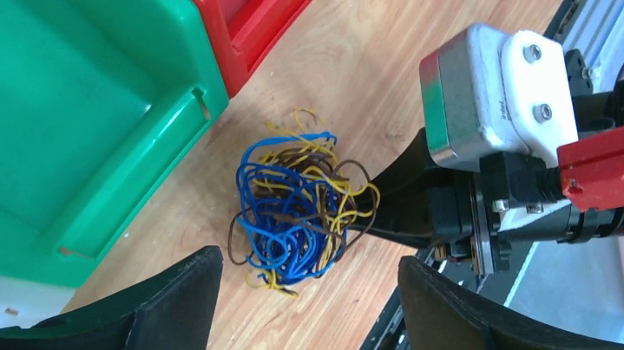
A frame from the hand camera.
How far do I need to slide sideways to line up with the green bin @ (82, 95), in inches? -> left: 4.7 in
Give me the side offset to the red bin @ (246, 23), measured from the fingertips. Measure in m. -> left: 0.034 m
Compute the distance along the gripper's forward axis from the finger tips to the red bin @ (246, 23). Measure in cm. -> 11.3 cm
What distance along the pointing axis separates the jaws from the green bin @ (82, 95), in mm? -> 85 mm
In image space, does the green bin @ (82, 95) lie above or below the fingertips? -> above
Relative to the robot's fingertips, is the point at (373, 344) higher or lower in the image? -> lower
